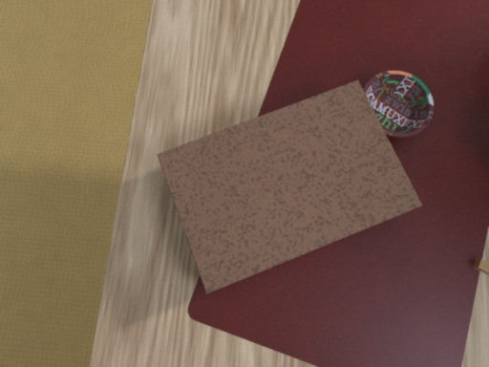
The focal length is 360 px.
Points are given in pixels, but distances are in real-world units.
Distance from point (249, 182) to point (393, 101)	8.7 inches
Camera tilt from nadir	13°
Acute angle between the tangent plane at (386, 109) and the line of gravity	90°
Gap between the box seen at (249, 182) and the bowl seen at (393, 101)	0.2 inches
